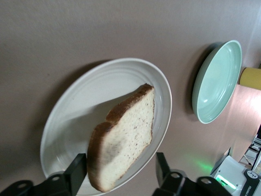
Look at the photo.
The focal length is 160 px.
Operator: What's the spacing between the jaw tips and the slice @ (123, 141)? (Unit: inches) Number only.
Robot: 0.8
